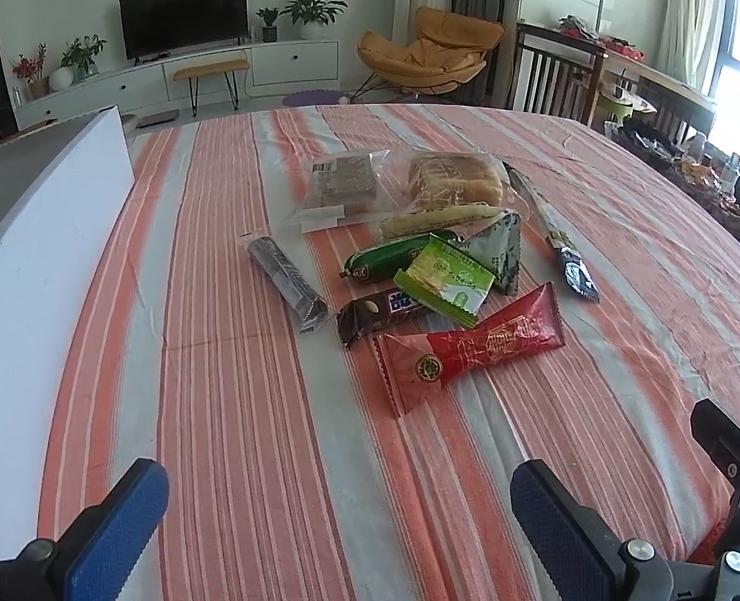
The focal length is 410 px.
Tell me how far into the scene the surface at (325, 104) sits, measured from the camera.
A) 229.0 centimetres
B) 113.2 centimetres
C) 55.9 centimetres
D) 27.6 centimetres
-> A
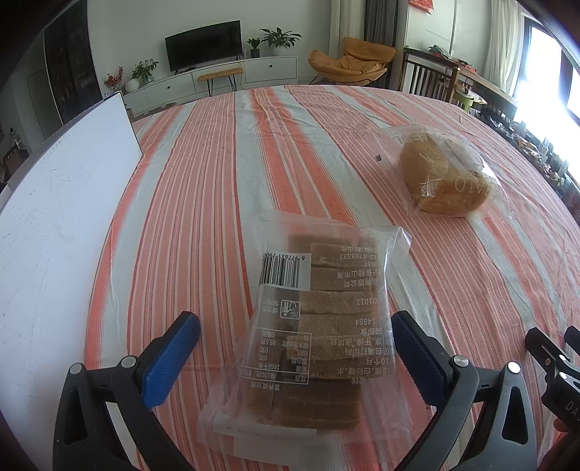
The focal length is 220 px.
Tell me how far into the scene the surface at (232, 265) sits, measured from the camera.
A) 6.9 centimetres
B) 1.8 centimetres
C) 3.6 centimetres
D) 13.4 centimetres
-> D
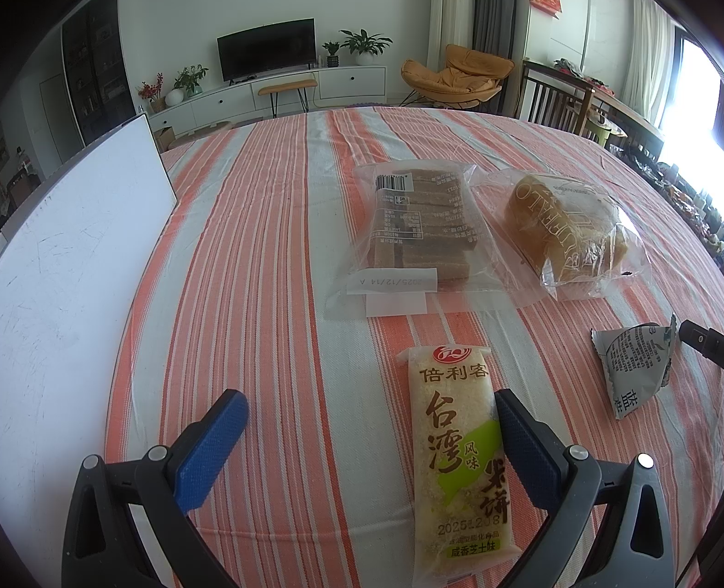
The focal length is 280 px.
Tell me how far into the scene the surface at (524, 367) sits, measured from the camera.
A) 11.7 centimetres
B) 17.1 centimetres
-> A
